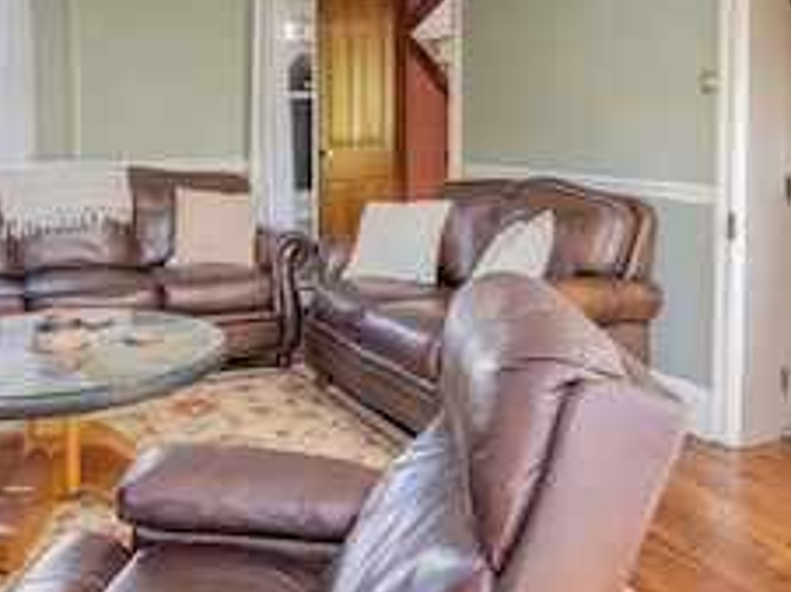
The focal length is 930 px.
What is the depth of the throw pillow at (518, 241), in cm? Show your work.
Edges: (477, 259), (552, 258)
Actual size: about 29.1 cm
Size in pixels = sqrt((552 - 477)^2 + (259 - 258)^2) = 75 px
Depth = focal length * actual size / size in pixels = 930 * 29.1 / 75 = 360.8 cm
